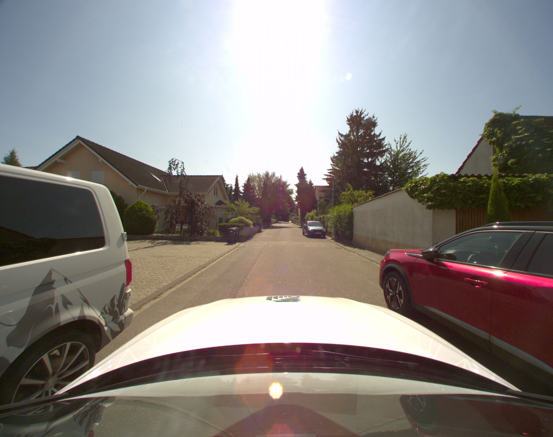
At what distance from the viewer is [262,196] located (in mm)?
40107

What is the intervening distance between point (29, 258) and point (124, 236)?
87 cm

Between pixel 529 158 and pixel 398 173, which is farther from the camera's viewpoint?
pixel 398 173

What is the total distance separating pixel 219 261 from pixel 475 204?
26.2 ft

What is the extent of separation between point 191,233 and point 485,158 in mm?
16645

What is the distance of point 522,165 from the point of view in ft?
22.8

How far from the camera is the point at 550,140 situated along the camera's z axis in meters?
6.36

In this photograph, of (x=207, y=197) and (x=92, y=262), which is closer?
(x=92, y=262)

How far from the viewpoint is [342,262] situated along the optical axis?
23.6 ft

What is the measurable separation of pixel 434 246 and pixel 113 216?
12.7 feet

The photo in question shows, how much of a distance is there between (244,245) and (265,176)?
3135 centimetres

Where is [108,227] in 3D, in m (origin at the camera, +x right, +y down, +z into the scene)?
(-1.72, 0.10, 2.07)

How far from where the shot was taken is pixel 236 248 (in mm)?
10899

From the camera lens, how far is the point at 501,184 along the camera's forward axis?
532 cm

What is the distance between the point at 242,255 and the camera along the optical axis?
8.70 m

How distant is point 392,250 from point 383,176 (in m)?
32.1

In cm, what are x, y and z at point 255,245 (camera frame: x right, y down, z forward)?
(-144, 161, 1210)

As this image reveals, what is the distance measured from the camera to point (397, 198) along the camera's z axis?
7.79m

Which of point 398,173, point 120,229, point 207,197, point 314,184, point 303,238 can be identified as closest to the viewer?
point 120,229

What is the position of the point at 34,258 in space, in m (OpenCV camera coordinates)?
(-1.64, 0.27, 1.38)

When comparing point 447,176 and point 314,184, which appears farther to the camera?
point 314,184

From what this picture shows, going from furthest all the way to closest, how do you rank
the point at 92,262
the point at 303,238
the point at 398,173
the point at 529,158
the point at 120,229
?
the point at 398,173 > the point at 303,238 > the point at 529,158 > the point at 120,229 > the point at 92,262

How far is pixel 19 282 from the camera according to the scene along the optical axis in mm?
1316
